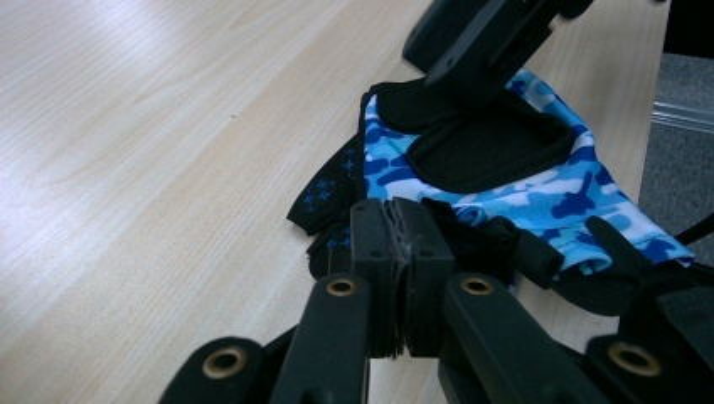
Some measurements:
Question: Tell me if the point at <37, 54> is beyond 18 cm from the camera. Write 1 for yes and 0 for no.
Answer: 1

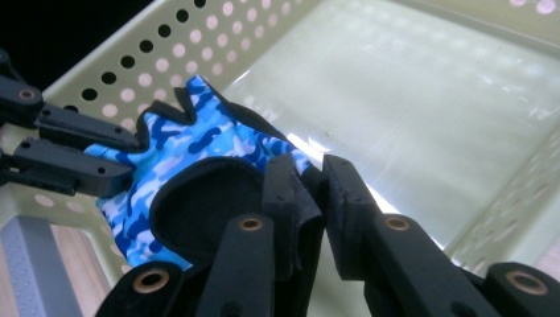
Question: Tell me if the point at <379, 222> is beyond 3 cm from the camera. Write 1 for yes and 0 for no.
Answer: 1

